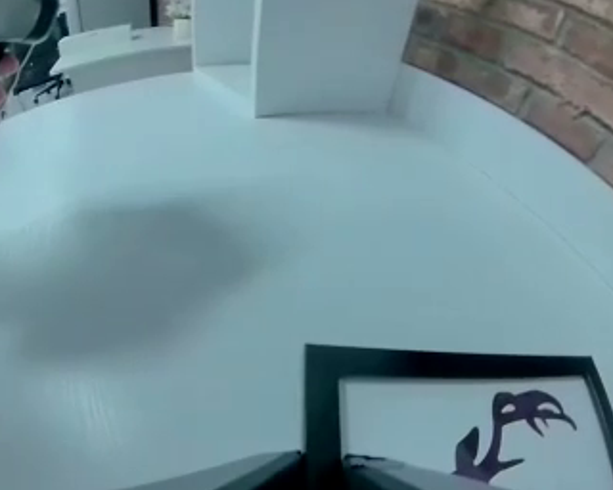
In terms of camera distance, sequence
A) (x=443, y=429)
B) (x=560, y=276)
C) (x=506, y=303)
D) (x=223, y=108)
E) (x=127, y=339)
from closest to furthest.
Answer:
1. (x=443, y=429)
2. (x=127, y=339)
3. (x=506, y=303)
4. (x=560, y=276)
5. (x=223, y=108)

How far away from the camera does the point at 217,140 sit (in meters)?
0.304

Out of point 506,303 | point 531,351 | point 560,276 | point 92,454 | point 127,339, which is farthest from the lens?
point 560,276

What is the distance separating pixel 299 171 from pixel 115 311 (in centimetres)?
19.3

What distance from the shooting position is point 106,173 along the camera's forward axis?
24.6 centimetres

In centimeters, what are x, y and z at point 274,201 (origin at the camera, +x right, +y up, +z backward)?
(-2.5, 3.4, -23.1)

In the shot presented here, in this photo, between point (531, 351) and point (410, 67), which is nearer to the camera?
point (531, 351)

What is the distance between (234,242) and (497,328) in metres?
0.186

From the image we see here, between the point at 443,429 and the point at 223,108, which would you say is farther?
the point at 223,108

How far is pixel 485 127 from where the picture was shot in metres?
0.334

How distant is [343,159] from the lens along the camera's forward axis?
0.302m

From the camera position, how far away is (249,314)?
0.499 feet

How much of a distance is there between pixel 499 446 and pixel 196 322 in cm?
17.9

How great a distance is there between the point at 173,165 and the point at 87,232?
4.04 inches

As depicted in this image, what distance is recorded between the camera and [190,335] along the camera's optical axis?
13.8 centimetres

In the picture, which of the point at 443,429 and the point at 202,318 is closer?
the point at 443,429

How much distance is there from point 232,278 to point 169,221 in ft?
0.244

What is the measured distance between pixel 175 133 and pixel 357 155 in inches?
7.96

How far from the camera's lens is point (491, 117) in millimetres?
325

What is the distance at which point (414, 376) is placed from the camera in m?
0.132

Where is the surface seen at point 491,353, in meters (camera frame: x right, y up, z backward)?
(0.114, -0.062, -0.148)

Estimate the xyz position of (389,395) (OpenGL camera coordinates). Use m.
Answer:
(0.041, -0.072, -0.124)

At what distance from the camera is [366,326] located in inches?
6.10
